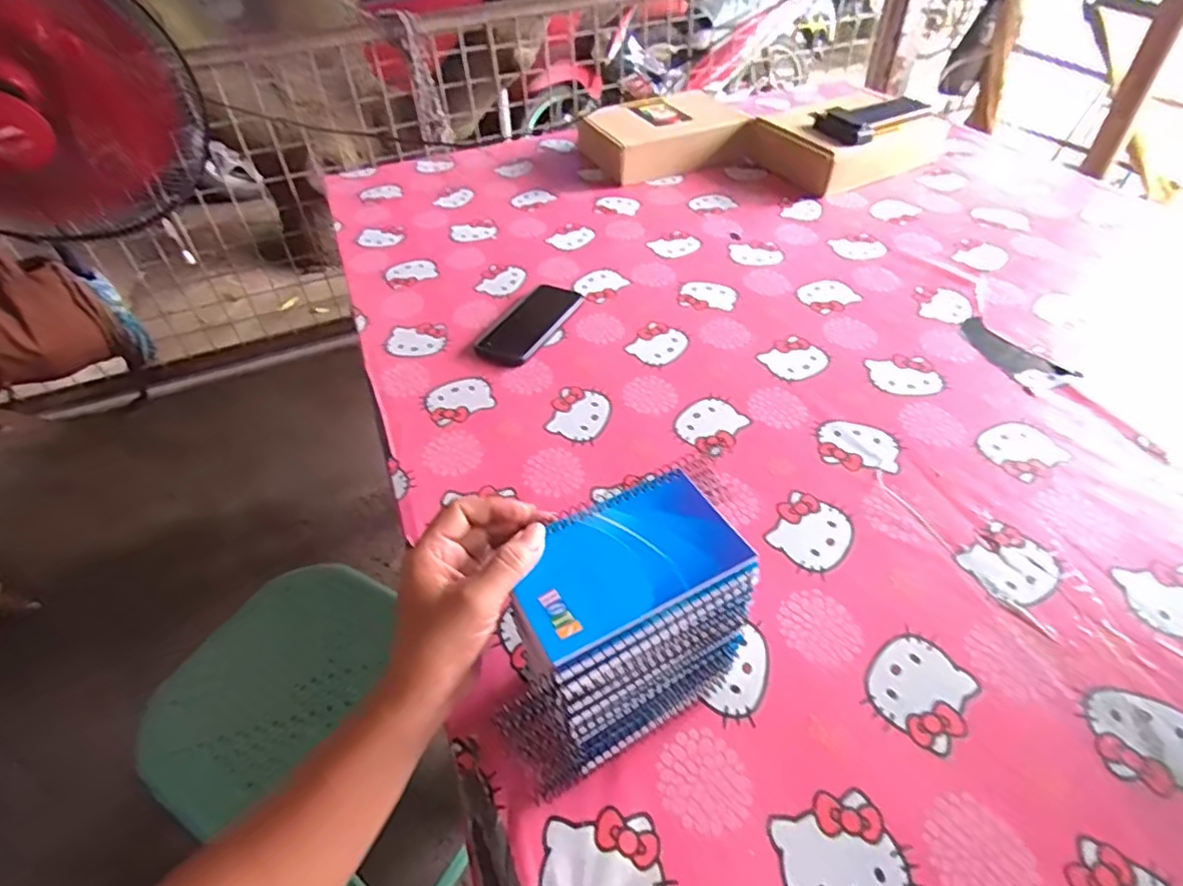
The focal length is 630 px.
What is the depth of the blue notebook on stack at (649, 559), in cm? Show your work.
Edge pixels: (528, 652), (743, 538)
True span across the view: about 14.2 cm
Span in pixels = sqrt((743 - 528)^2 + (652 - 538)^2) = 243 px
Depth = focal length * true span / span in pixels = 630 * 14.2 / 243 = 36.8 cm
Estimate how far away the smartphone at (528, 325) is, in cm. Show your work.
Edge pixels: (490, 362), (568, 289)
True span across the view: about 14.3 cm
Span in pixels = sqrt((568 - 490)^2 + (362 - 289)^2) = 107 px
Depth = focal length * true span / span in pixels = 630 * 14.3 / 107 = 84.2 cm
